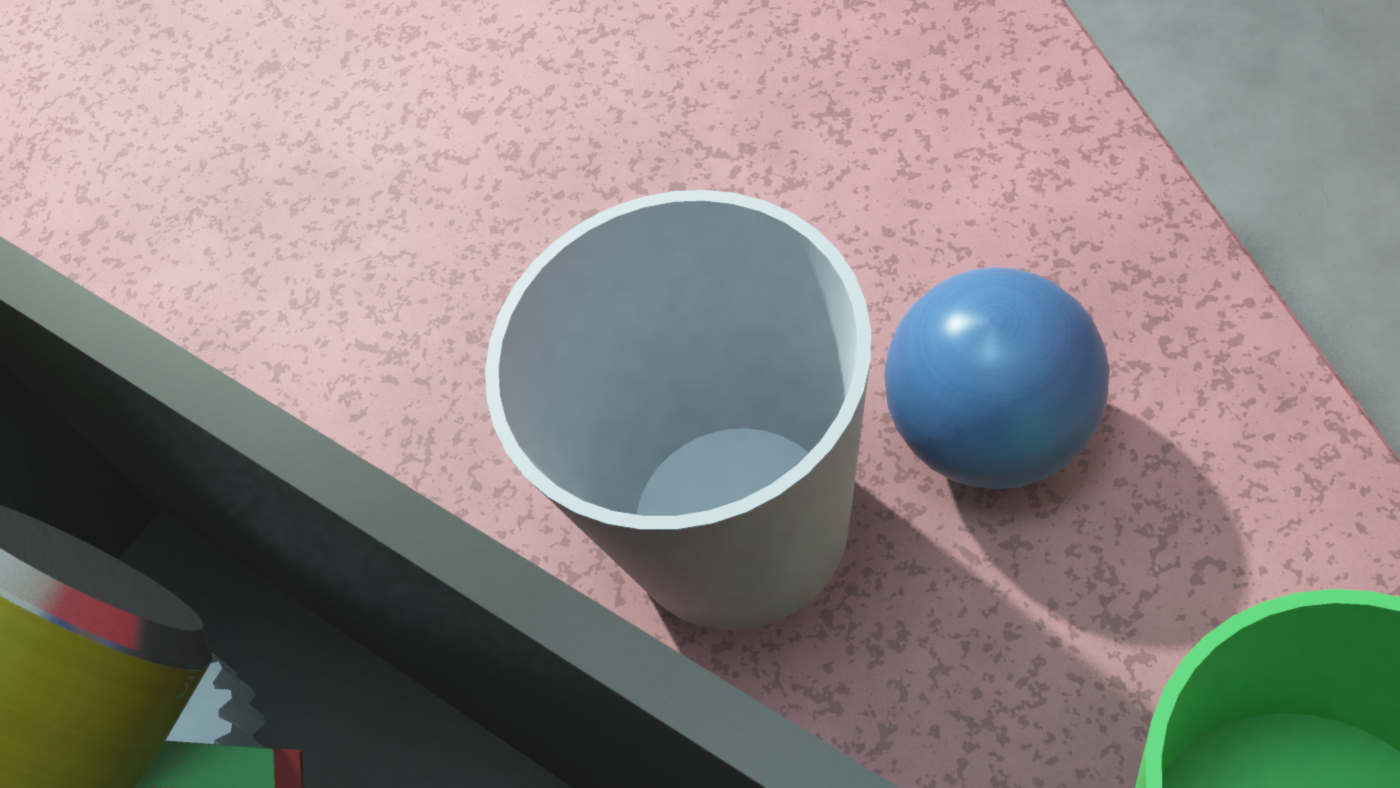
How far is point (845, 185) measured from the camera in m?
0.486

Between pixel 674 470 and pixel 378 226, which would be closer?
pixel 674 470

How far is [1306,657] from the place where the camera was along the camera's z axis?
1.153 feet

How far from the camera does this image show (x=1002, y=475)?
39.9 centimetres

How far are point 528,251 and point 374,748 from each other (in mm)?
158

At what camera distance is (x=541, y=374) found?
1.259 ft

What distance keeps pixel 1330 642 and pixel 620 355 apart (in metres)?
0.179

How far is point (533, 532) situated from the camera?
447 millimetres

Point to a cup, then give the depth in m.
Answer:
[692,398], 0.434 m

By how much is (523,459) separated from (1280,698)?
0.604ft

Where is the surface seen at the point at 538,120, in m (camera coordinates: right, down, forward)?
(-0.052, -0.088, 0.518)

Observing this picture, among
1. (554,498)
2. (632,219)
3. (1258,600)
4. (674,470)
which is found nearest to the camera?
(554,498)

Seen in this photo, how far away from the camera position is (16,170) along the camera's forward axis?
546 millimetres

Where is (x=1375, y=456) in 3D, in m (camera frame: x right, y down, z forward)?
(0.174, 0.016, 0.417)

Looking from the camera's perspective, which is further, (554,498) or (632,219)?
(632,219)

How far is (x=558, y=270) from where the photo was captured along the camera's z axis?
1.239ft

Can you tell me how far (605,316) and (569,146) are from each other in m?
0.129

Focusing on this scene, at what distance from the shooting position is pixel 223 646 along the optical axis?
0.442 metres
